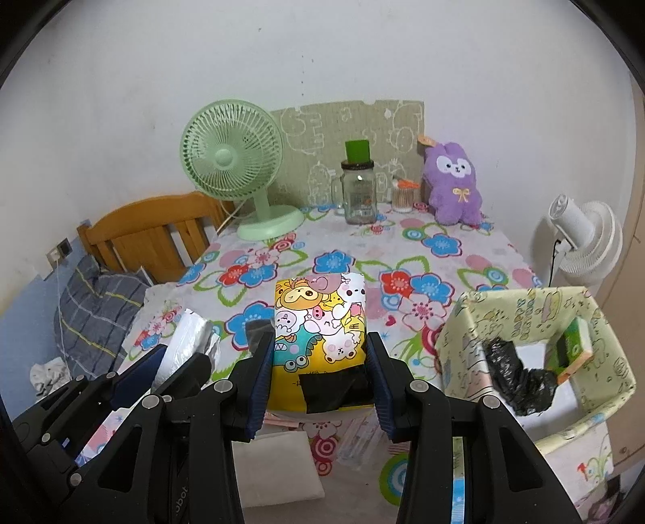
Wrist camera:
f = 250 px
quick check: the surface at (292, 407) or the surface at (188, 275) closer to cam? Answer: The nearer one is the surface at (292, 407).
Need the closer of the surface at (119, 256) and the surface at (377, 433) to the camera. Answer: The closer one is the surface at (377, 433).
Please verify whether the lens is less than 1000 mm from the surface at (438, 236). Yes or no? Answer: Yes.
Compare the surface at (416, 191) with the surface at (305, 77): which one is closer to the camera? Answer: The surface at (305, 77) is closer.
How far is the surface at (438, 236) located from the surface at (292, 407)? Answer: Roughly 476 mm in a straight line.
